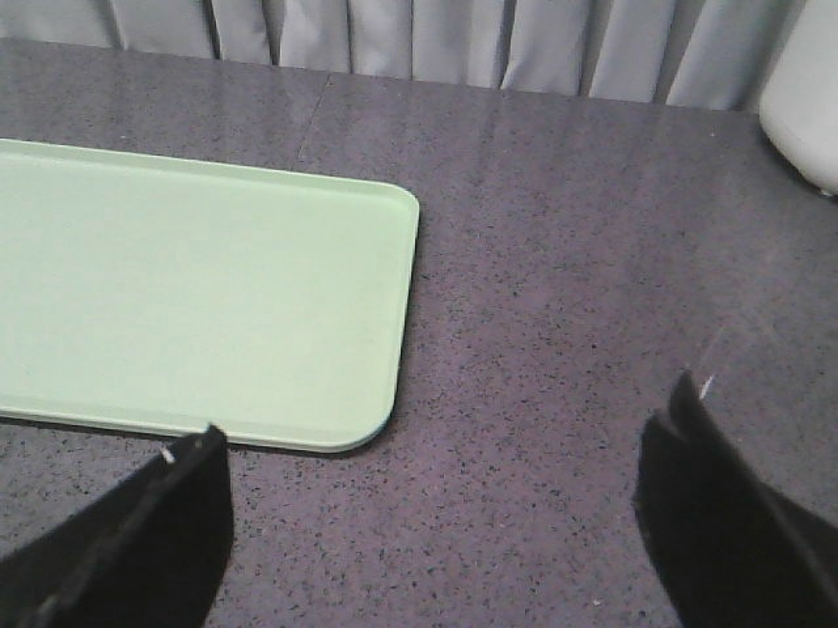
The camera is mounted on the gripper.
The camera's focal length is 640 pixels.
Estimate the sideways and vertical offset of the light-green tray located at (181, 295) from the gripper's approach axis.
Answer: left 6.2 in / down 2.9 in
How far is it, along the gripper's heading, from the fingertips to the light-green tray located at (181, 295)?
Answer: 11.6 in
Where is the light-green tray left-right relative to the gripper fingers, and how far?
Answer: left 6.2 in
